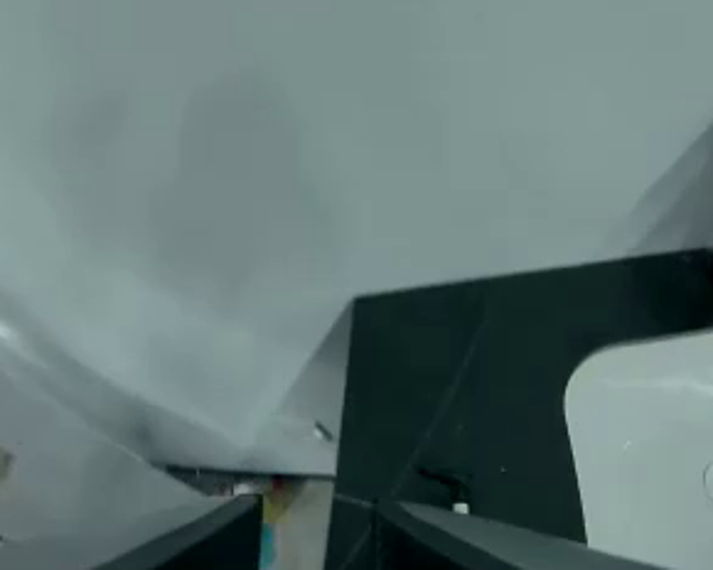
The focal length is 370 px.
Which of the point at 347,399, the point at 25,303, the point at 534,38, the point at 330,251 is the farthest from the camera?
the point at 25,303

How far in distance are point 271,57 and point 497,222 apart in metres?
0.233

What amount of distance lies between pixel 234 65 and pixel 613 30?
10.80 inches

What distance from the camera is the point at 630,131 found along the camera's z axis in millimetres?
260

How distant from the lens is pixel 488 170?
0.986 ft

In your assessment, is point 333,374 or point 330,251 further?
point 333,374

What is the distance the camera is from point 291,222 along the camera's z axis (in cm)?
34.8

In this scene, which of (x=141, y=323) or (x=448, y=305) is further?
(x=141, y=323)

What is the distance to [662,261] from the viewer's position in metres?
0.325

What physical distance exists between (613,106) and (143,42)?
36.2cm

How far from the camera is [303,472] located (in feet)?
2.900

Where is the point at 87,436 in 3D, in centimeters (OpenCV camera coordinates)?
(-61.5, 33.7, 68.3)

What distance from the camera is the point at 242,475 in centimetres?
98.0

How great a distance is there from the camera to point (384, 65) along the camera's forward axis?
0.250 meters

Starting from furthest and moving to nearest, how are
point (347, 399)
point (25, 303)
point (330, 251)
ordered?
point (25, 303)
point (330, 251)
point (347, 399)

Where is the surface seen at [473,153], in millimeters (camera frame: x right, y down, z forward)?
(95, -107, 292)

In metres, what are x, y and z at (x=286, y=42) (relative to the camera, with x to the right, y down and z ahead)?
(-0.047, -0.174, 0.241)

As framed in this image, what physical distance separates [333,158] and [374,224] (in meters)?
0.074

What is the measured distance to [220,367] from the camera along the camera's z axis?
53.8cm

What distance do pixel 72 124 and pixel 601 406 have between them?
540 millimetres

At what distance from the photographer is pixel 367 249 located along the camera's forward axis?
364mm

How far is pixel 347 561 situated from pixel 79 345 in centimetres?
57.0
